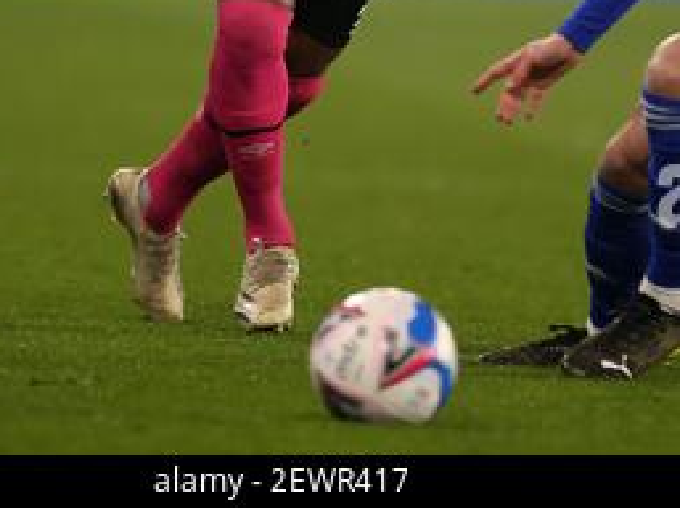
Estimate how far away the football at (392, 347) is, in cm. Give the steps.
Edge pixels: (308, 356), (458, 356)
Real size ~ 29.7 cm
Apparent size = 458 - 308 = 150 px
Focal length ~ 5550 px
Distance = focal length * real size / apparent size = 5550 * 29.7 / 150 = 1098.9 cm
